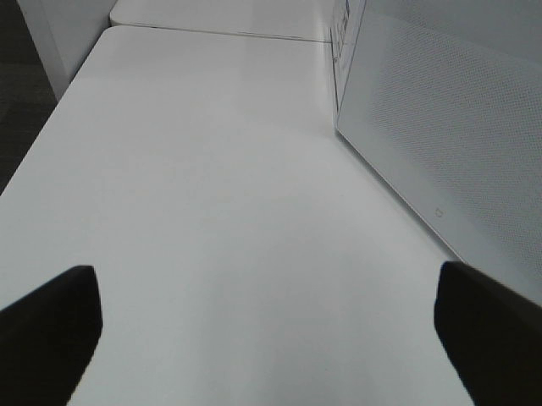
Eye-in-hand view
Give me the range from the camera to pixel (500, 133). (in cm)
~34.0cm
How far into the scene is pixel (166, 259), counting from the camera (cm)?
~41.9cm
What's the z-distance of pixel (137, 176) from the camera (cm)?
~49.4cm
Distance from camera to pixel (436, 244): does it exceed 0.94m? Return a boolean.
false
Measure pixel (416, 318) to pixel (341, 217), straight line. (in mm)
~129mm
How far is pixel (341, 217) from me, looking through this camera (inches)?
~18.4in
